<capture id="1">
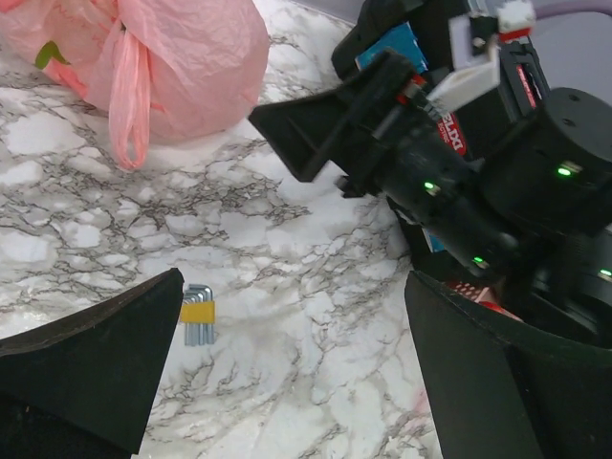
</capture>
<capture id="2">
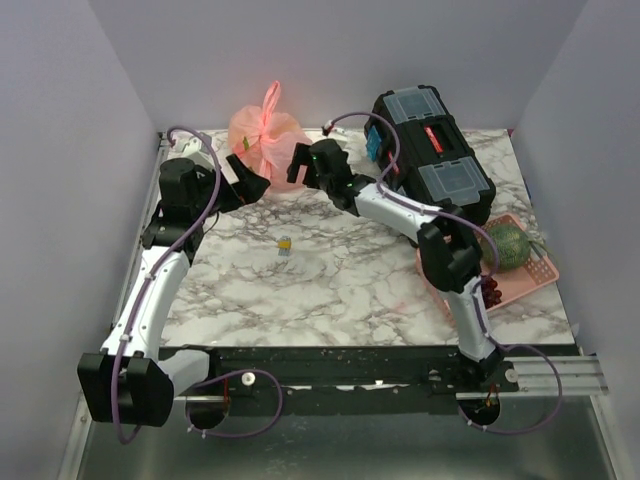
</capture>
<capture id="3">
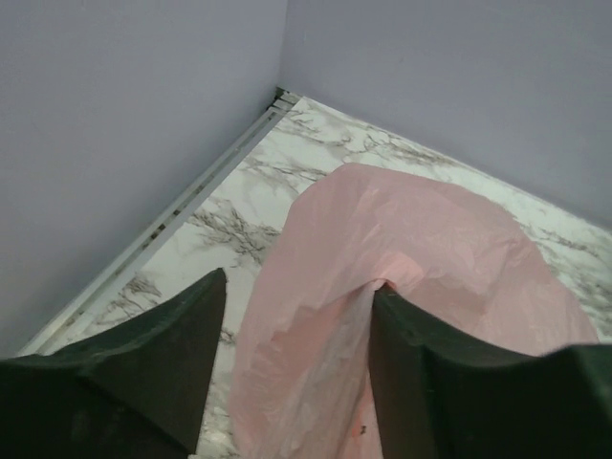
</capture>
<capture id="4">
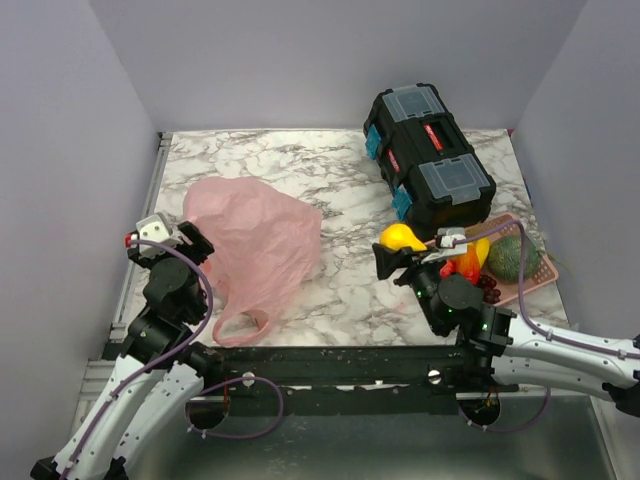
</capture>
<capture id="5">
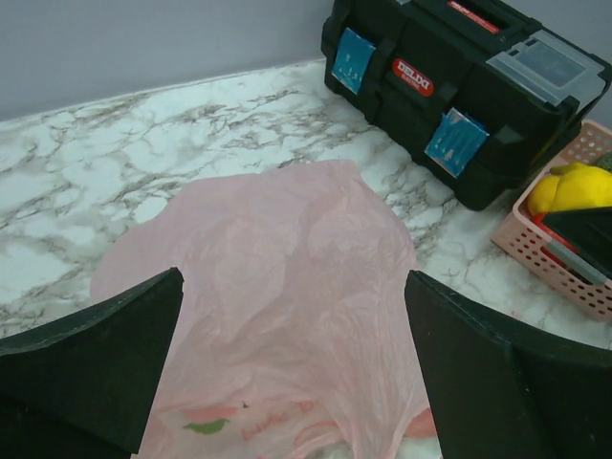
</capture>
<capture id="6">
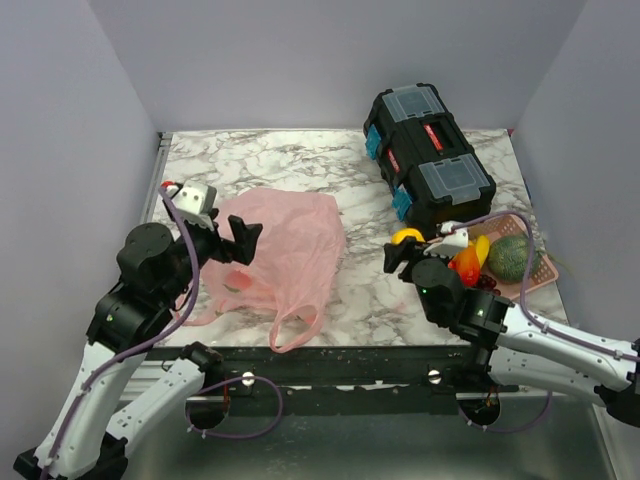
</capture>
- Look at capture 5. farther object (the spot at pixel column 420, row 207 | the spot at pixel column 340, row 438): The spot at pixel column 420, row 207
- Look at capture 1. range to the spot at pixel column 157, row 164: 38.6 centimetres
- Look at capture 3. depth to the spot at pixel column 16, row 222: 32.5 centimetres
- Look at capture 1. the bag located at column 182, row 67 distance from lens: 30.7 centimetres
